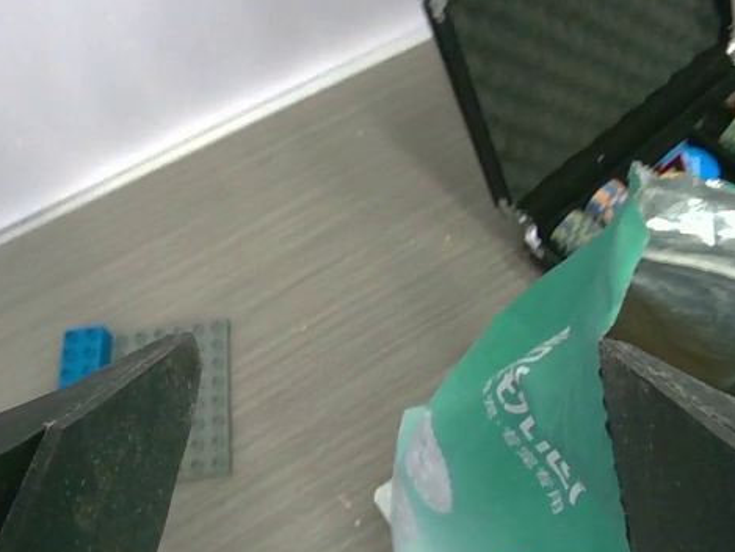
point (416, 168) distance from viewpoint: 63.8 cm
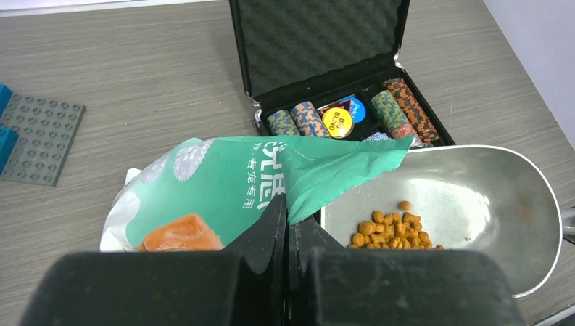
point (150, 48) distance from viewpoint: 53.7 cm
